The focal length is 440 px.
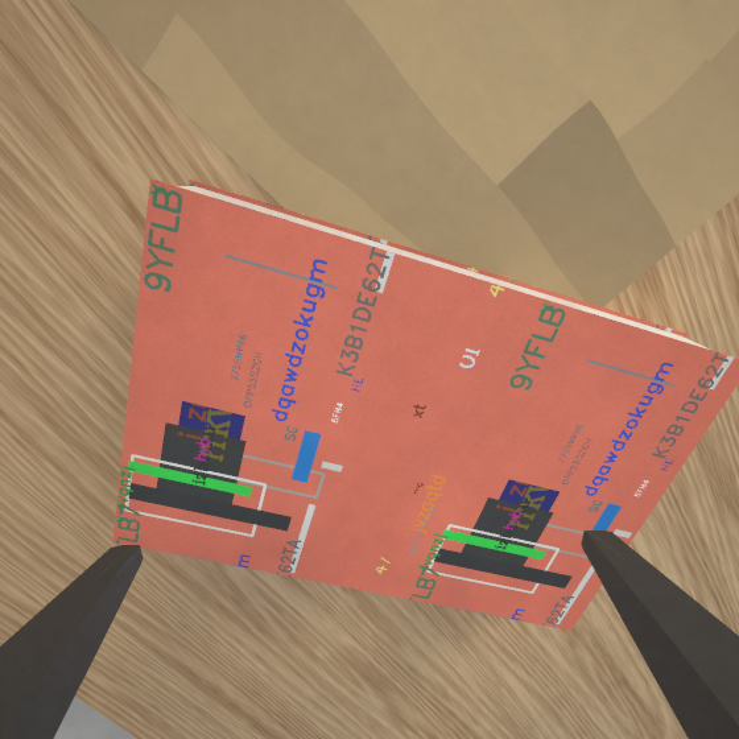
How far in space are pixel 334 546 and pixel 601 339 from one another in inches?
4.85

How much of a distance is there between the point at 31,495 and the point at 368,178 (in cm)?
20.1

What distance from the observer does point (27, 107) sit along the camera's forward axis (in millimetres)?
141

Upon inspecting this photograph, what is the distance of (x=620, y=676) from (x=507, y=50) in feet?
1.066

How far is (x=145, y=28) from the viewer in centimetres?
13.3

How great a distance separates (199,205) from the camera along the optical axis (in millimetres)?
124

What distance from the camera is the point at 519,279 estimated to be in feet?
0.546

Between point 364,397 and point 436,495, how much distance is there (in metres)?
0.049

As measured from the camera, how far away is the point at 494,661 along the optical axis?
0.252 metres

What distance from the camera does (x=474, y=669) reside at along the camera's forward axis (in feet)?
0.835

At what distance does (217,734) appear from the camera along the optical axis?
0.271 meters

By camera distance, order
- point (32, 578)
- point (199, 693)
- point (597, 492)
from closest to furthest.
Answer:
point (597, 492) → point (32, 578) → point (199, 693)

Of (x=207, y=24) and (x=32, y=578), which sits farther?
(x=32, y=578)

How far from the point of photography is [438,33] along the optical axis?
0.136 m

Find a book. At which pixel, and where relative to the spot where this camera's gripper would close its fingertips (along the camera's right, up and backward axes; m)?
(391, 413), offset (0.009, 0.024, -0.052)

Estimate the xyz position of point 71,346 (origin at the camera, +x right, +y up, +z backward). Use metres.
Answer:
(-0.116, 0.009, -0.172)

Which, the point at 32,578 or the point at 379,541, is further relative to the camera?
the point at 32,578

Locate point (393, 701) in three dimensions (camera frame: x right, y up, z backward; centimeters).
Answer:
(1.5, -19.9, -26.4)
